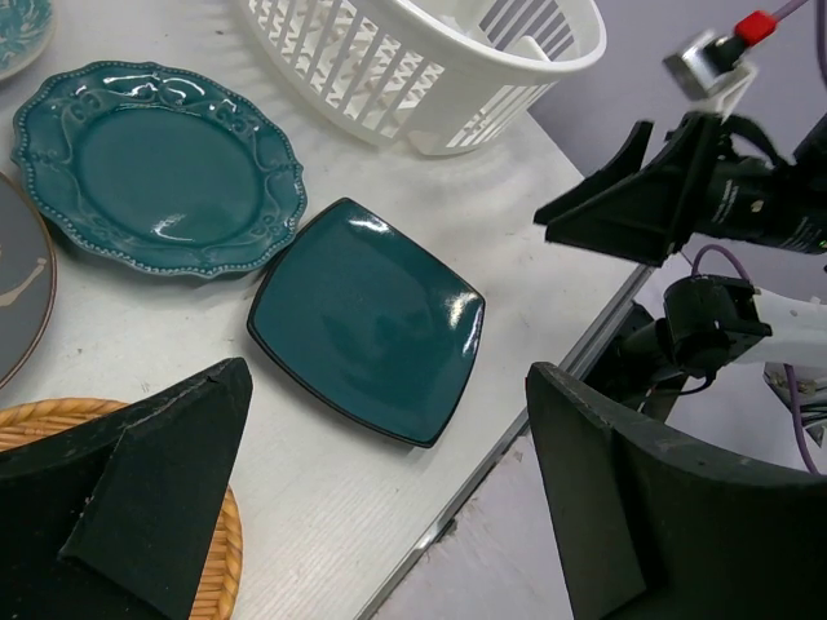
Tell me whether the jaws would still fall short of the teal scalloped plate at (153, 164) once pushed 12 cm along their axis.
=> Yes
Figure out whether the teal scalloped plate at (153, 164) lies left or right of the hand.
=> Left
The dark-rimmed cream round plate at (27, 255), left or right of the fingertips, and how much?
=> 23 cm to the left
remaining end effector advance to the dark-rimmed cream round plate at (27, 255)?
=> 14 cm
